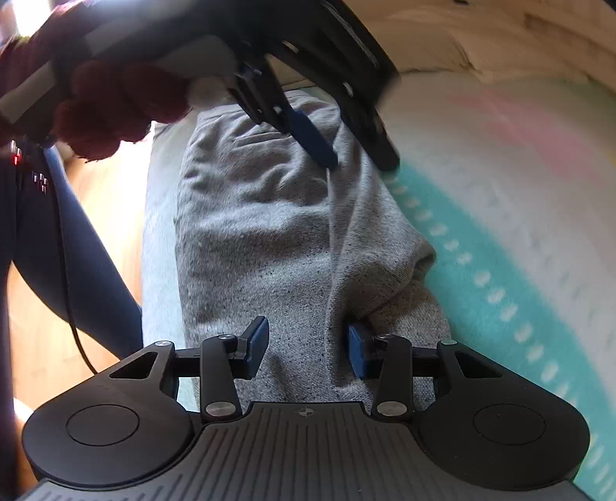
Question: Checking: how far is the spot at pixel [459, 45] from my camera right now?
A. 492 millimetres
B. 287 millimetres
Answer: A. 492 millimetres

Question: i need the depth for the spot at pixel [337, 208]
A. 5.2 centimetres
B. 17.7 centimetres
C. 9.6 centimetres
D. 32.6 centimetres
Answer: B. 17.7 centimetres

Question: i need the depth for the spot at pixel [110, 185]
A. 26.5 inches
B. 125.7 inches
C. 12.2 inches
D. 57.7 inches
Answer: D. 57.7 inches

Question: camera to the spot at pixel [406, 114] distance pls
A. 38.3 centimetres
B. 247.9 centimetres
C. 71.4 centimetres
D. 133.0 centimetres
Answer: A. 38.3 centimetres

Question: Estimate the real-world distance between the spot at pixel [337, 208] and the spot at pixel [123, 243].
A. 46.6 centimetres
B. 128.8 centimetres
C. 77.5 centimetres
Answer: B. 128.8 centimetres

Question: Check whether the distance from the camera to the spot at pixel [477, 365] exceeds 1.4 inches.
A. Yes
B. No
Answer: A. Yes

